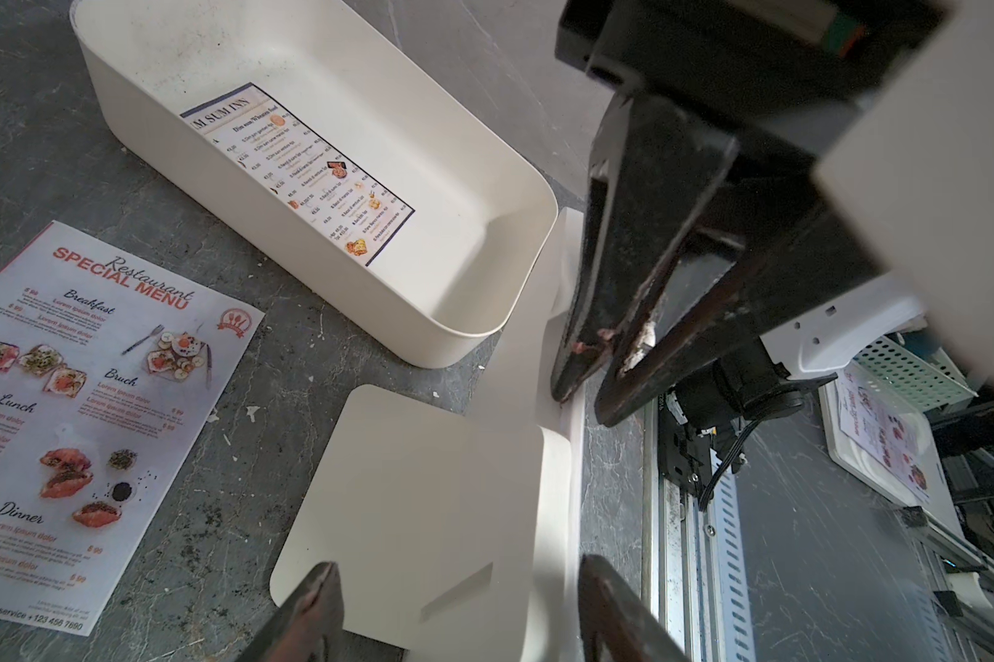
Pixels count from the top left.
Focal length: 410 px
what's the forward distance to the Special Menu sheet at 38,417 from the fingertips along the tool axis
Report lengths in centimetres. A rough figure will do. 13 centimetres
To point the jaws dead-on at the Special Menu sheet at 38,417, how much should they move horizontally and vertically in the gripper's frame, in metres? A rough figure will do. left 0.23 metres; down 0.05 metres
